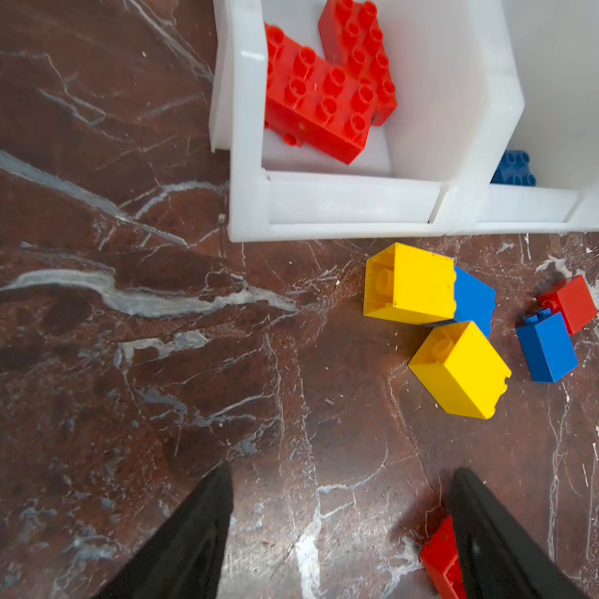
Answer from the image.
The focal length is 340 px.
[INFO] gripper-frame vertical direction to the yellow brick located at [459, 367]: Down.
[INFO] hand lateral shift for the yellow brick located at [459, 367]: 6.4 cm to the right.
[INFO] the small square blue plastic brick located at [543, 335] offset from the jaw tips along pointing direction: 13.5 cm.
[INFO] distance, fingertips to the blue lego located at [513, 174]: 23.2 cm.
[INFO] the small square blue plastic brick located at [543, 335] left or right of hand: Right.
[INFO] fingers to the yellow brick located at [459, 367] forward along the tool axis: 8.2 cm.
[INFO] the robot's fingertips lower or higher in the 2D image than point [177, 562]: Higher.
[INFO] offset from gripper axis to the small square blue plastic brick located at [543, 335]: 14.2 cm to the right, 4.3 cm down.
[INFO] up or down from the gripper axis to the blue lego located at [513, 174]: Up.
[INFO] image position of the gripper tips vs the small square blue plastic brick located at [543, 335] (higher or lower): Lower.
